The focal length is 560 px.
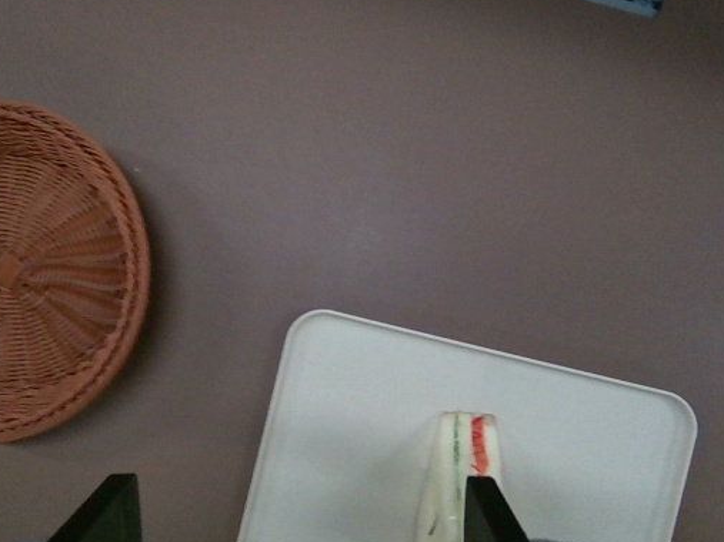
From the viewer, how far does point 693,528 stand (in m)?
0.494

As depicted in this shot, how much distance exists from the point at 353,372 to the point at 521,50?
33.9 centimetres

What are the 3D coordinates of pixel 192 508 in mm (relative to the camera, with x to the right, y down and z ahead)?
(-158, 221, 496)

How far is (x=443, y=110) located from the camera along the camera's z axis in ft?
1.732

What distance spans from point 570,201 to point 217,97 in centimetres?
34.3

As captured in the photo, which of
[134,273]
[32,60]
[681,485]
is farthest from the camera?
[32,60]

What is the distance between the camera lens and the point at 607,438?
1.642 feet

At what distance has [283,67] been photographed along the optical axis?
531 mm

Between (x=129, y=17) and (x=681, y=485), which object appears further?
(x=129, y=17)

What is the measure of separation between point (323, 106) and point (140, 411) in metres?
0.333

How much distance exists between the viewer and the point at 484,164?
52.4cm

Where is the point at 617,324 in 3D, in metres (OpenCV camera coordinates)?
(0.234, 0.050, 0.511)

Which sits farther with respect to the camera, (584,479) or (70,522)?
(584,479)

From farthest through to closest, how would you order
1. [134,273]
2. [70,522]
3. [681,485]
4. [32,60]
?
[32,60] → [681,485] → [134,273] → [70,522]

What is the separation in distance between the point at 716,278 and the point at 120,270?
1.788 feet

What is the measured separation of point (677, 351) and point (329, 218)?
342 mm

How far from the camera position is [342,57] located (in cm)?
53.2

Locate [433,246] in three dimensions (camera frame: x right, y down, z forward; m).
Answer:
(0.066, -0.023, 0.517)

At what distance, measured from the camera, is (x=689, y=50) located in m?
0.532

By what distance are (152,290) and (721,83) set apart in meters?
0.563

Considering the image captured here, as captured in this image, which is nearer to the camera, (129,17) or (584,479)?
(584,479)

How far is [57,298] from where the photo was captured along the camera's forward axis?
50.2 cm

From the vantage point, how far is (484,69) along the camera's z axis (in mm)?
531
